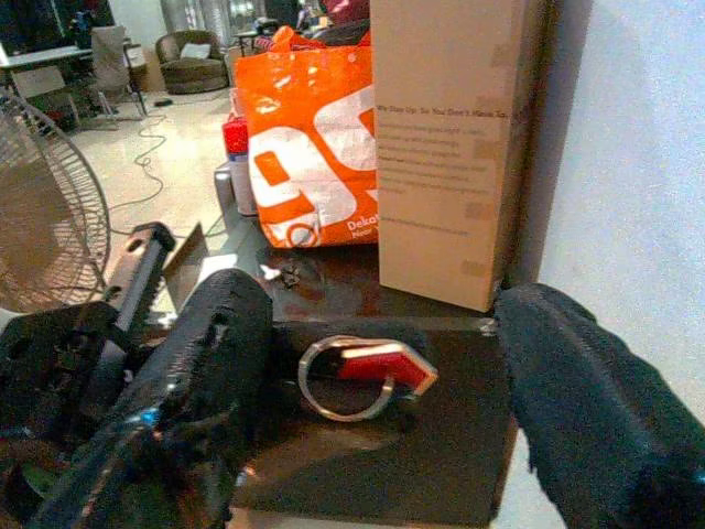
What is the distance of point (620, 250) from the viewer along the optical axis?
14.28 inches

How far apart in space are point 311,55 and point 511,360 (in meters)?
0.62

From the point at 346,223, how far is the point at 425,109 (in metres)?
0.25

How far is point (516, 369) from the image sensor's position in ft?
0.29

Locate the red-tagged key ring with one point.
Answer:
(358,376)

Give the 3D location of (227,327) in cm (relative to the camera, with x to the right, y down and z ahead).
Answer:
(-2.1, 1.2, 7.5)

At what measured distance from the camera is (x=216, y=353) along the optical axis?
68mm

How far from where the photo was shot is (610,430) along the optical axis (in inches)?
2.43

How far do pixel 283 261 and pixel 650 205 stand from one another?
537 millimetres

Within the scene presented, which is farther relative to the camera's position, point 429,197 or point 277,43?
point 277,43

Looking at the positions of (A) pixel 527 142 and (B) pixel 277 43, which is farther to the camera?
(B) pixel 277 43

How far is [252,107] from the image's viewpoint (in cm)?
68.5

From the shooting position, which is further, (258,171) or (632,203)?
(258,171)

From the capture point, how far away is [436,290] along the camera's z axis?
59.3 centimetres

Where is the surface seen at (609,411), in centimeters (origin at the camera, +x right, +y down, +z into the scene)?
(3.7, 2.2, 6.2)

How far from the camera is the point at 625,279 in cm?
35.4

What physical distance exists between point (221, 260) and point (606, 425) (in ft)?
2.47

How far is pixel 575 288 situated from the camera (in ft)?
1.49
